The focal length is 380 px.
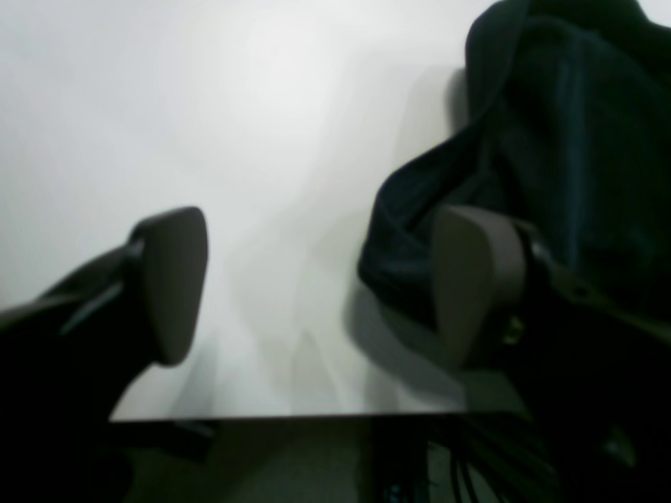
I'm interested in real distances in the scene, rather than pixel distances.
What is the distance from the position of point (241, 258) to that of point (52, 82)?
0.115m

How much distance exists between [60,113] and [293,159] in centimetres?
10.6

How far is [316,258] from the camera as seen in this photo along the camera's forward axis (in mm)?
177

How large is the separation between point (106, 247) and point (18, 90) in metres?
0.080

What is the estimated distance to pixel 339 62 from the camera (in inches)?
7.20

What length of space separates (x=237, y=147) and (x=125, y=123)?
0.168ft

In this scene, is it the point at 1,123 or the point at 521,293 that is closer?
the point at 521,293

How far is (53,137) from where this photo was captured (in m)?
0.164

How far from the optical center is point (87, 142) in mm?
166

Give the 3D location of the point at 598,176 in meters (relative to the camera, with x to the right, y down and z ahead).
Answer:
(0.116, -0.033, 0.170)

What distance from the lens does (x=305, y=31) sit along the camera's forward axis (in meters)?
0.181

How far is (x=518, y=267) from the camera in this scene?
7.3cm

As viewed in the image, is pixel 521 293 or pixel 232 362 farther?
pixel 232 362

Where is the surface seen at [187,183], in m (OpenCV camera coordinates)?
(-0.067, -0.031, 0.171)

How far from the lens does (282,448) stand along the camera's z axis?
87.2cm

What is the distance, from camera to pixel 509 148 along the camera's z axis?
16.3 centimetres

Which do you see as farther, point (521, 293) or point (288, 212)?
point (288, 212)
